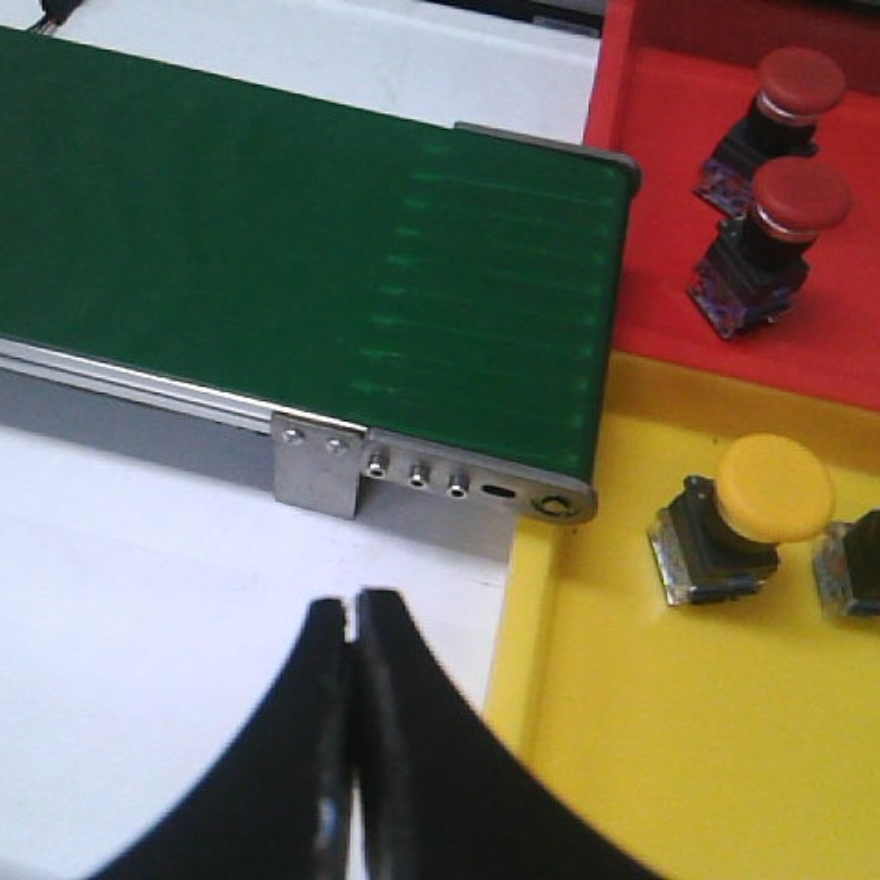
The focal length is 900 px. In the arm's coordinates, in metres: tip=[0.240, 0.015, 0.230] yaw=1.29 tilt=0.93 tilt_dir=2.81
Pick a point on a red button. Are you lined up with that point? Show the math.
Red button: at (802, 81)
Going straight down, the gripper lands at: (334, 869)
Offset right in the image: about 0.197 m
Offset up in the image: about 0.289 m
Image right, in the arm's axes = (cos(yaw), sin(yaw)) = (cos(1.29), sin(1.29)) = (0.277, 0.961)
Image up, in the arm's axes = (-sin(yaw), cos(yaw)) = (-0.961, 0.277)
Move = offset right * image right + offset up * image up = 0.197 * (0.277, 0.961) + 0.289 * (-0.961, 0.277) = (-0.223, 0.269) m
Target = tip + move = (0.240, 0.015) + (-0.223, 0.269) = (0.017, 0.284) m
Distance to move = sqrt((-0.223)^2 + 0.269^2) = 0.349 m
Lined up (within 0.02 m)? 0.349 >= 0.02, so no
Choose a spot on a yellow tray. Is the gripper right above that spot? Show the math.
Yellow tray: at (752, 737)
Going straight down, the gripper lands at: (334, 869)
Offset right in the image: about 0.149 m
Offset up in the image: about 0.041 m
Image right, in the arm's axes = (cos(yaw), sin(yaw)) = (cos(1.29), sin(1.29)) = (0.277, 0.961)
Image up, in the arm's axes = (-sin(yaw), cos(yaw)) = (-0.961, 0.277)
Move = offset right * image right + offset up * image up = 0.149 * (0.277, 0.961) + 0.041 * (-0.961, 0.277) = (0.002, 0.155) m
Target = tip + move = (0.240, 0.015) + (0.002, 0.155) = (0.242, 0.170) m
Distance to move = sqrt(0.002^2 + 0.155^2) = 0.155 m
Lined up (within 0.02 m)? 0.155 >= 0.02, so no
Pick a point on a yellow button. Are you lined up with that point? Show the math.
Yellow button: at (772, 486)
Going straight down, the gripper lands at: (334, 869)
Offset right in the image: about 0.138 m
Offset up in the image: about 0.100 m
Image right, in the arm's axes = (cos(yaw), sin(yaw)) = (cos(1.29), sin(1.29)) = (0.277, 0.961)
Image up, in the arm's axes = (-sin(yaw), cos(yaw)) = (-0.961, 0.277)
Move = offset right * image right + offset up * image up = 0.138 * (0.277, 0.961) + 0.100 * (-0.961, 0.277) = (-0.058, 0.160) m
Target = tip + move = (0.240, 0.015) + (-0.058, 0.160) = (0.182, 0.175) m
Distance to move = sqrt((-0.058)^2 + 0.160^2) = 0.170 m
Lined up (within 0.02 m)? 0.170 >= 0.02, so no
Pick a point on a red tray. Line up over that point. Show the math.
Red tray: at (858, 343)
Going straight down, the gripper lands at: (334, 869)
Offset right in the image: about 0.235 m
Offset up in the image: about 0.209 m
Image right, in the arm's axes = (cos(yaw), sin(yaw)) = (cos(1.29), sin(1.29)) = (0.277, 0.961)
Image up, in the arm's axes = (-sin(yaw), cos(yaw)) = (-0.961, 0.277)
Move = offset right * image right + offset up * image up = 0.235 * (0.277, 0.961) + 0.209 * (-0.961, 0.277) = (-0.136, 0.284) m
Target = tip + move = (0.240, 0.015) + (-0.136, 0.284) = (0.104, 0.299) m
Distance to move = sqrt((-0.136)^2 + 0.284^2) = 0.315 m
Lined up before moving (within 0.02 m)? 0.315 >= 0.02, so no
